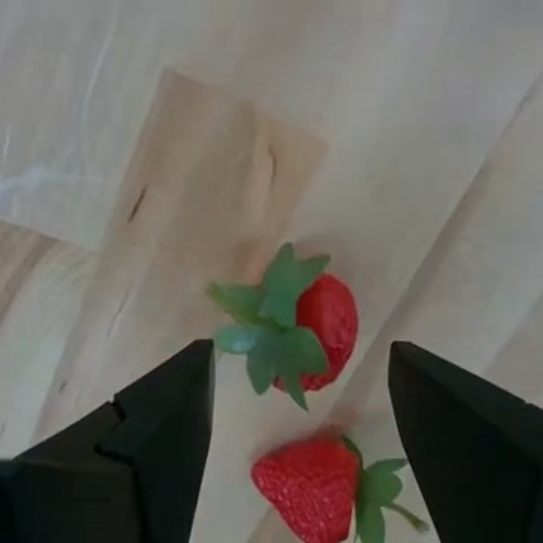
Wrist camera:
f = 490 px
The red strawberry at <306, 474> lies ahead of the gripper tips, along the gripper axis, by 0.9 inches.
The up/down offset of the red strawberry at <306, 474> from the tool axis, in the gripper's frame, is 2.1 inches down.
